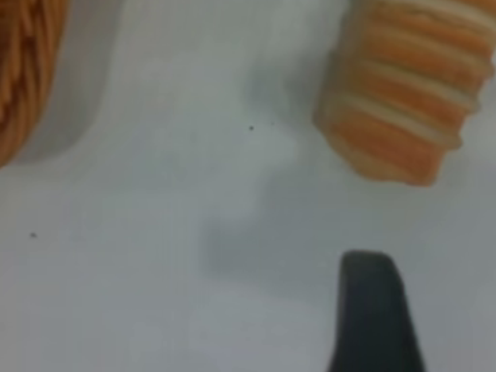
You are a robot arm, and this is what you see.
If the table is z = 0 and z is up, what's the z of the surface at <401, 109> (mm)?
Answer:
43 millimetres
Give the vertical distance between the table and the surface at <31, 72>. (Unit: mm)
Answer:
91 millimetres
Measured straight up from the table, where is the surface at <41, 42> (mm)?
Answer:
90 millimetres
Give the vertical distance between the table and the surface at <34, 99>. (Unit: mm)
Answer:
89 millimetres
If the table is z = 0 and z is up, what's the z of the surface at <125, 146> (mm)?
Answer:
0 millimetres
